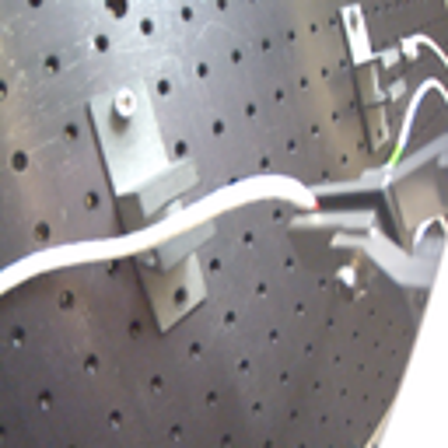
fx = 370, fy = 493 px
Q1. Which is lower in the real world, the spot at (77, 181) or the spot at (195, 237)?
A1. the spot at (77, 181)

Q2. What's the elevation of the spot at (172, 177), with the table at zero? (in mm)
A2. 27 mm

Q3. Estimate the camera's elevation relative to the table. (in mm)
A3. 158 mm

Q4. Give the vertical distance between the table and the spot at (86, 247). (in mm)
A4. 16 mm

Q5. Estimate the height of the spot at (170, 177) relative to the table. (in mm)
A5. 27 mm

